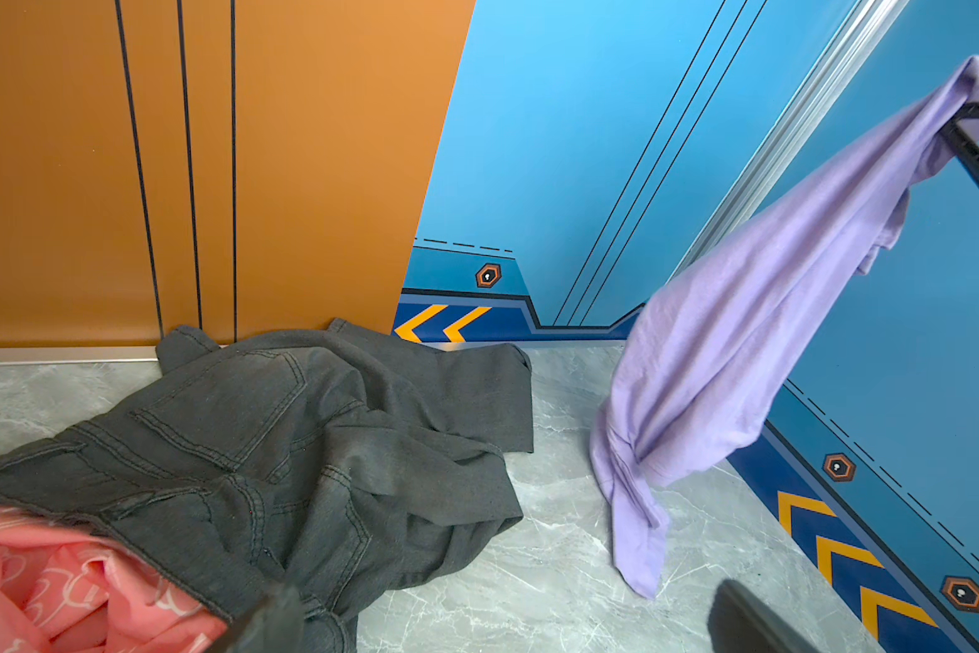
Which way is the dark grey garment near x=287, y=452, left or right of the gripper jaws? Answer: Left.
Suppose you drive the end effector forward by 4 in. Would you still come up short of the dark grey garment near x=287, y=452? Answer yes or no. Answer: Yes.
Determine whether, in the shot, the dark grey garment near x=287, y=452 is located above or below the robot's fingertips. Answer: Above.
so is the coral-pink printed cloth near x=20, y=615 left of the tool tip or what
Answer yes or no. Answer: Yes.
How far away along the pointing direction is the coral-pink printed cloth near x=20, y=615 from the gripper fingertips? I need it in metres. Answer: Roughly 0.092 m.
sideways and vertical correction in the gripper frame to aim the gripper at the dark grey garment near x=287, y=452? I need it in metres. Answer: Left: 0.202 m and down: 0.152 m.
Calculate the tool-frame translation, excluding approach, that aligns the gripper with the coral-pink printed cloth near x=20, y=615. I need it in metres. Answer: Left: 0.271 m and down: 0.133 m.
